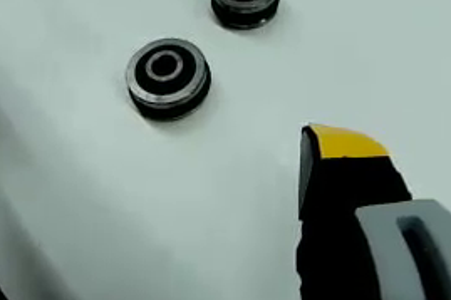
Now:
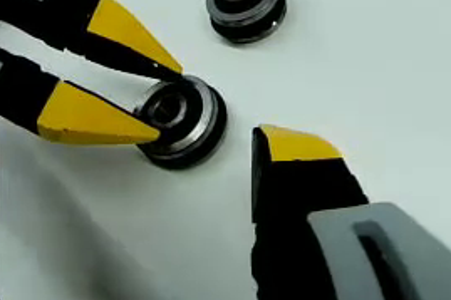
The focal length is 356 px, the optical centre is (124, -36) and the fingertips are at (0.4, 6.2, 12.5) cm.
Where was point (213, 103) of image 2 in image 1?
[204, 70]
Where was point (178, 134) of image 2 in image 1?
[169, 89]
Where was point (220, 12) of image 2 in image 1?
out of view
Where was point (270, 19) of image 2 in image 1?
[264, 14]
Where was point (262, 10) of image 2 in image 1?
[260, 5]
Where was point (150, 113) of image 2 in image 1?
[147, 65]
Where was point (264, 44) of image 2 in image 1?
[253, 33]
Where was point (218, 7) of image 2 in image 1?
out of view
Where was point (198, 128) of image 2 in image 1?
[188, 88]
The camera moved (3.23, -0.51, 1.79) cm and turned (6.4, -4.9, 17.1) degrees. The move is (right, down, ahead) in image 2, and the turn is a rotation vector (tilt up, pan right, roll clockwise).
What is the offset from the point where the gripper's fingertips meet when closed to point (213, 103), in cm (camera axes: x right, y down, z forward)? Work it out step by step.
Match in image 1: (204, 70)
Lens distortion: large, but it has little effect on this depth
Without the rotation = (204, 70) rotated by (-6.4, 4.9, -17.1) degrees = (276, 83)
Disparity in x = 276 - 213 = 63 px
Pixels from centre = 276 - 124 = 152 px
Depth = (focal length * move right - pixels from centre * move ahead) / disparity = (356 * 3.23 - 152 * 1.79) / 63 = (1149.88 - 272.08) / 63 = 877.8 / 63 = 13.9 cm
Right of the camera: about 3.8 cm
Down from the camera: about 5.9 cm
Offset = (right, down, depth) - fingertips = (3.8, 5.9, 13.9) - (0.4, 6.2, 12.5) = (3.4, -0.3, 1.4) cm
Would the fingertips close on that exact spot? maybe
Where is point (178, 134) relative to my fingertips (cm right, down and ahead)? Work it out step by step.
Match in image 1: (169, 89)
Lens distortion: large, but it has little effect on this depth
Without the rotation = (169, 89) rotated by (-6.4, 4.9, -17.1) degrees = (246, 113)
Disparity in x = 246 - 178 = 68 px
Pixels from centre = 246 - 124 = 122 px
Depth = (focal length * move right - pixels from centre * move ahead) / disparity = (356 * 3.23 - 122 * 1.79) / 68 = (1149.88 - 218.38) / 68 = 931.5 / 68 = 13.7 cm
Right of the camera: about 2.3 cm
Down from the camera: about 7.2 cm
Offset = (right, down, depth) - fingertips = (2.3, 7.2, 13.7) - (0.4, 6.2, 12.5) = (1.9, 1.0, 1.2) cm
Would the fingertips close on that exact spot? maybe
